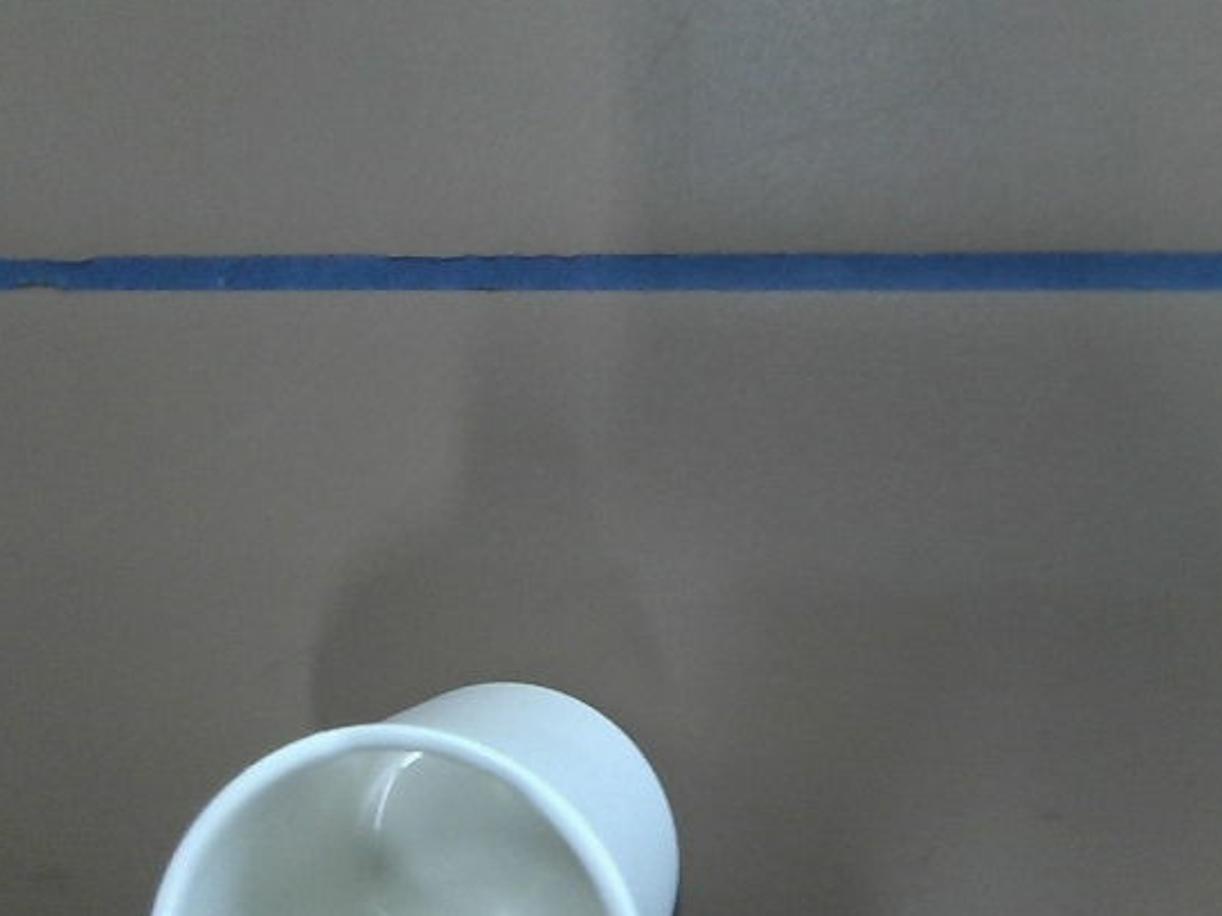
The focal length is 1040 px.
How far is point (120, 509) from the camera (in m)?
0.29
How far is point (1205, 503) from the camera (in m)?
0.26
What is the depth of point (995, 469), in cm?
26.6
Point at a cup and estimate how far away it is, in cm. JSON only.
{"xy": [462, 860], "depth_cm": 27.5}
